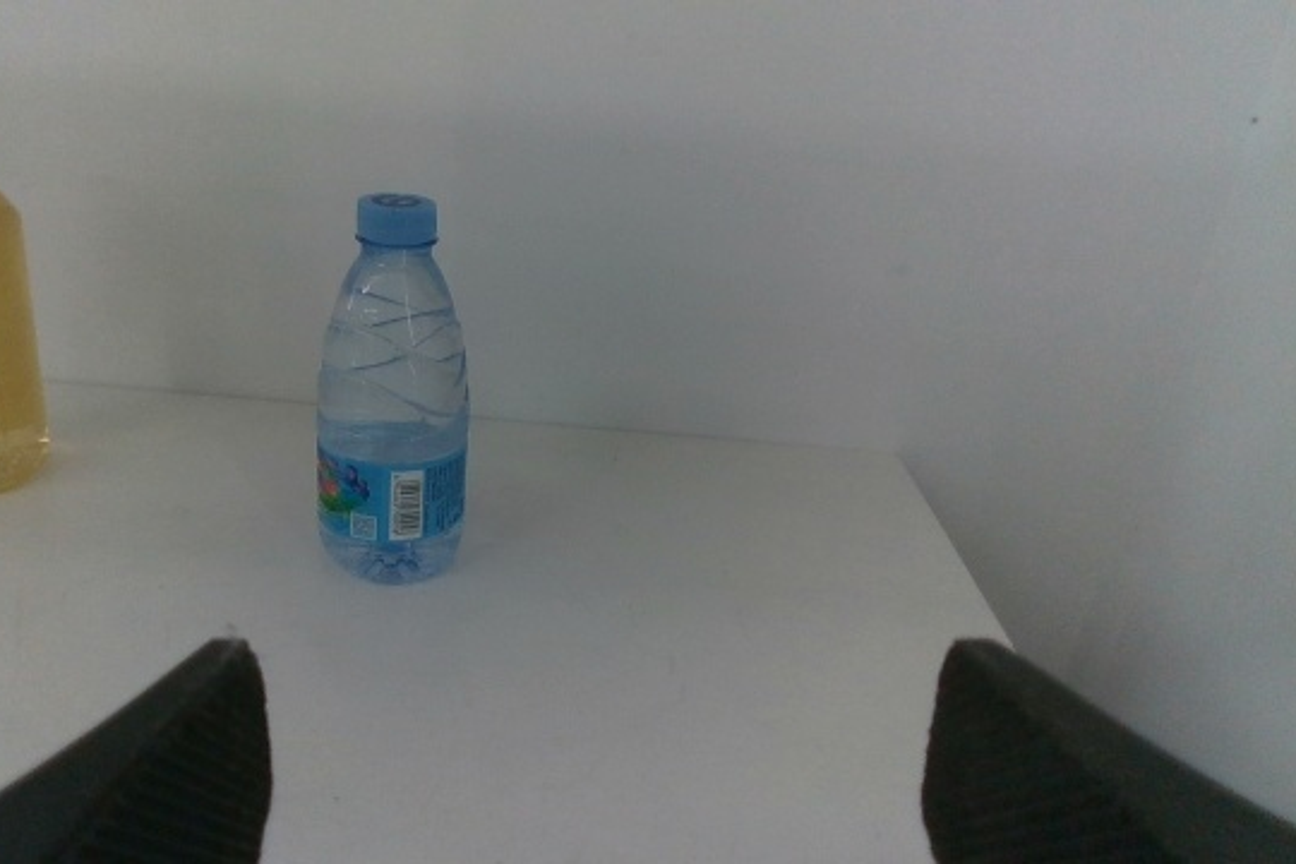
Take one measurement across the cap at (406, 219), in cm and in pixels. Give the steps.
True span ~ 3.0 cm
Endpoints: (358, 219), (435, 219)
Span in the image = 435 - 358 = 77 px
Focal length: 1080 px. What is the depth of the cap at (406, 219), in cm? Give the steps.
Depth = focal length * true span / span in the image = 1080 * 3.0 / 77 = 42.1 cm
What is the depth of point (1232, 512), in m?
0.555
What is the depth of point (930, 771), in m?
0.119
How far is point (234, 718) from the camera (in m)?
0.106
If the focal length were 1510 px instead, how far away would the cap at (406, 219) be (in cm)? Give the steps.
Depth = focal length * true span / span in the image = 1510 * 3.0 / 77 = 58.8 cm
